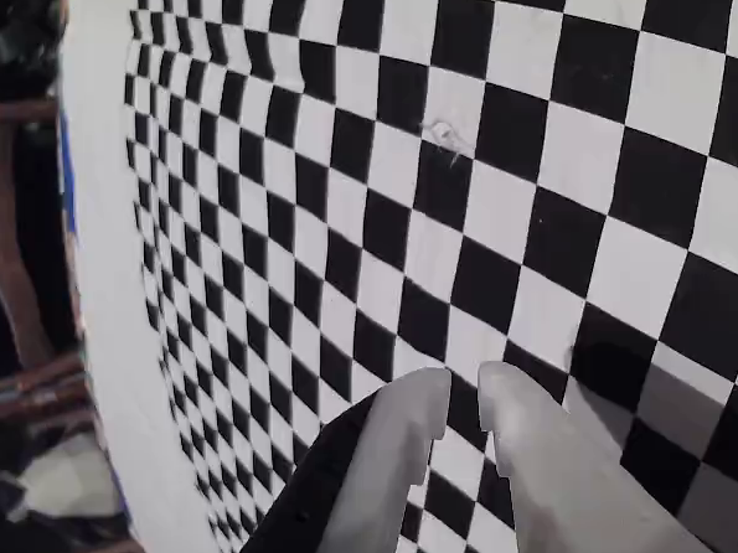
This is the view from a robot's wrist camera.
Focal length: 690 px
Depth check: which is nearer the camera, pixel 470,404 or pixel 316,192?
pixel 470,404
I need the depth offset of pixel 5,298 relative to pixel 577,68, please. Measure in mm. No need to be exact.
roughly 612 millimeters
Quick one: pixel 696,180 or pixel 649,477, which is farther out from the camera?
pixel 649,477
i need the depth for pixel 70,438
Measure in mm. No need to be exact.
roughly 1261 millimeters
Give the 3D distance separating pixel 70,438 and pixel 316,192. Measure in mm. No need to be exact.
roughly 1266 millimeters
